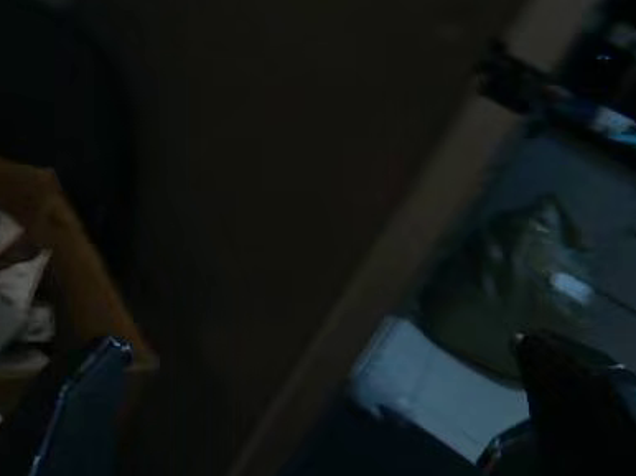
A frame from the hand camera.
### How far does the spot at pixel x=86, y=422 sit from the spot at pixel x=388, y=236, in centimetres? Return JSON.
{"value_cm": 70.7}

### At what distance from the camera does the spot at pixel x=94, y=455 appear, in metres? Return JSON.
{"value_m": 0.087}

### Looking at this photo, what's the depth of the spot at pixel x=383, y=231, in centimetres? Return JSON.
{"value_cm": 78.5}

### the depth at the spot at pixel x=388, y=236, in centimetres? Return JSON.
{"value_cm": 78.3}

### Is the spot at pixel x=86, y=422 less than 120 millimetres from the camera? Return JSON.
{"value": true}

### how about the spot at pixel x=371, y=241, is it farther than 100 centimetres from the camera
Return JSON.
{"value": false}

